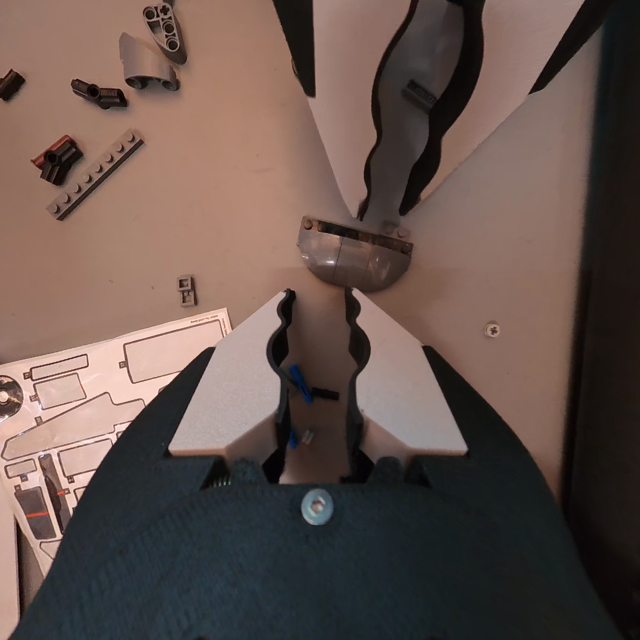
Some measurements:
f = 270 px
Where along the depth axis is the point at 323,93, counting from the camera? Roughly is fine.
The point at 323,93 sits about 0.08 m away.
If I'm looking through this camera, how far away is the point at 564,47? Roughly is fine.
Approximately 0.07 m.
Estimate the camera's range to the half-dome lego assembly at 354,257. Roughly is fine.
Depth: 0.15 m.
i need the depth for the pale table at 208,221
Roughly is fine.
About 0.15 m.
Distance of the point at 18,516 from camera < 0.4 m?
Yes.
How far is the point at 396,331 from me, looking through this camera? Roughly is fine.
It's 0.10 m away.
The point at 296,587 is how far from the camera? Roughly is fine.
0.04 m from the camera.
